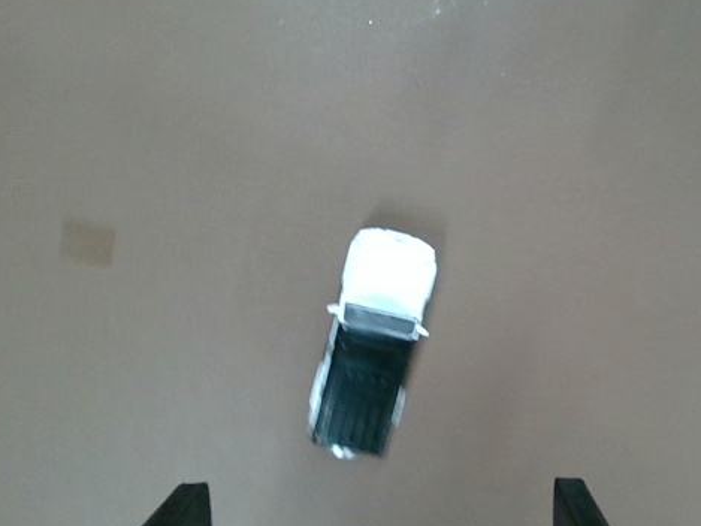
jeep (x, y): x=372, y=345
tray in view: no
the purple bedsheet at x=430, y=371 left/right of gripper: not in frame
